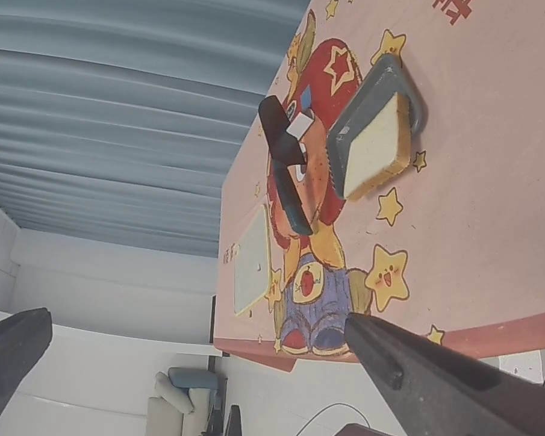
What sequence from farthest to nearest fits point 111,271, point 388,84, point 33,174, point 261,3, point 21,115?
point 111,271 > point 33,174 > point 21,115 > point 261,3 > point 388,84

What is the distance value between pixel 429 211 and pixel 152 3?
3.841 feet

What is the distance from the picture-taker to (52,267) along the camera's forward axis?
134.88 inches

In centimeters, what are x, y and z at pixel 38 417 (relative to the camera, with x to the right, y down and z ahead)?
(-275.5, 273.4, 299.4)

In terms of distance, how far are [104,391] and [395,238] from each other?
170.76 inches

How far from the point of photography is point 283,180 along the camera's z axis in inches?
18.45

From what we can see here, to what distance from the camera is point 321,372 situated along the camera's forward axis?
1.869 metres

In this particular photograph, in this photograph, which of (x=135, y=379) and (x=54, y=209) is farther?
(x=135, y=379)

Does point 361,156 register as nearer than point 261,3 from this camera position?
Yes

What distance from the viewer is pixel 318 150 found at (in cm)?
47.9

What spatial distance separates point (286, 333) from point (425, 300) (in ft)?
0.951

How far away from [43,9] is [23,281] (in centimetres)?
385.2

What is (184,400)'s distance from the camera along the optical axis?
10.222 feet

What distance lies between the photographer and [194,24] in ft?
3.363

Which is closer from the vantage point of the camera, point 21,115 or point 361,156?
point 361,156

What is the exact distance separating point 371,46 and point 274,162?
21.9cm

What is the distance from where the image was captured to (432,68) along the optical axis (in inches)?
10.41

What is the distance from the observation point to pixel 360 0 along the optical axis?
368 mm

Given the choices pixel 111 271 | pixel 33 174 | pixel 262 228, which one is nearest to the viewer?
pixel 262 228

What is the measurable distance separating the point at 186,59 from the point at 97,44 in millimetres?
393

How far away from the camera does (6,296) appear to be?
3146mm

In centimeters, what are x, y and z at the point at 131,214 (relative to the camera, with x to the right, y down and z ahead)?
(-133.0, -0.3, 278.6)

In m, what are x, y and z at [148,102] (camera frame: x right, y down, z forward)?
(-0.599, -0.562, 1.375)
